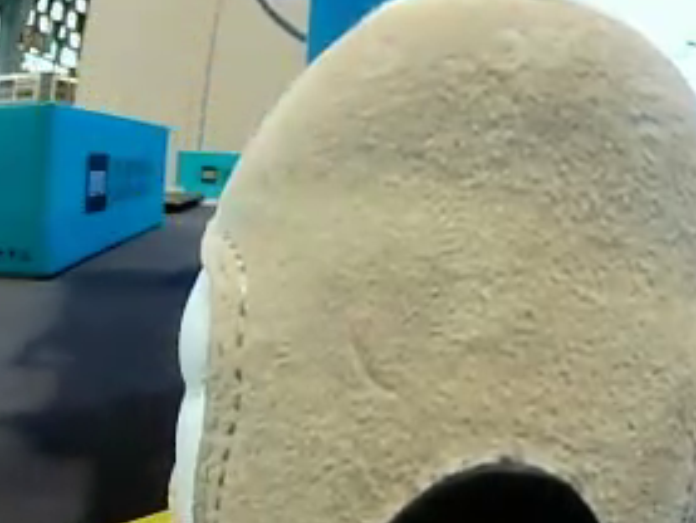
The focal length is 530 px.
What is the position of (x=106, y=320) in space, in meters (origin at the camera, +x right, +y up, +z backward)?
(-0.152, -0.034, -0.308)

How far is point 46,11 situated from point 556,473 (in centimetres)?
648.0

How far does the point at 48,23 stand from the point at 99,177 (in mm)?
5939

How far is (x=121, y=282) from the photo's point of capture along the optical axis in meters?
0.400

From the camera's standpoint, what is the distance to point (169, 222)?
751 mm

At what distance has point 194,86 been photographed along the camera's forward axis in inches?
93.26

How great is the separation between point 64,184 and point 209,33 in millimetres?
2213

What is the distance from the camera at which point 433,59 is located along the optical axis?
0.051 metres

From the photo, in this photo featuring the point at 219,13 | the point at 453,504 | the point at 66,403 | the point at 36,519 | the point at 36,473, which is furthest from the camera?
the point at 219,13

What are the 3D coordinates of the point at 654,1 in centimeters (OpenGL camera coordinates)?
(111.4, 102.3, -159.7)

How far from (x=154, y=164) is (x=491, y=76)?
67.6cm

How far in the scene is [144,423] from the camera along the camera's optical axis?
0.194 metres

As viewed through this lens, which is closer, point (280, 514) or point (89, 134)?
point (280, 514)

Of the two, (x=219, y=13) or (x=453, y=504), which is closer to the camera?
(x=453, y=504)

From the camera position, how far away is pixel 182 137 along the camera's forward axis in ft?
7.916

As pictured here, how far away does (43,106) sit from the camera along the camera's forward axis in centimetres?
35.8

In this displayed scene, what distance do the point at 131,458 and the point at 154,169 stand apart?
557 millimetres

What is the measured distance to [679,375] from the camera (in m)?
0.048

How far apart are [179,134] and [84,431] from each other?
7.997 ft

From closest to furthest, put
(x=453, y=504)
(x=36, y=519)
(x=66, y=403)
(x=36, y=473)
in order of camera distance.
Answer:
(x=453, y=504) < (x=36, y=519) < (x=36, y=473) < (x=66, y=403)

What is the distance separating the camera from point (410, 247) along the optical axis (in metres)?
0.052

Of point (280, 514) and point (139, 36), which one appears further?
point (139, 36)

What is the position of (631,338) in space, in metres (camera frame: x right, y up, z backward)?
(0.029, -0.008, -0.049)
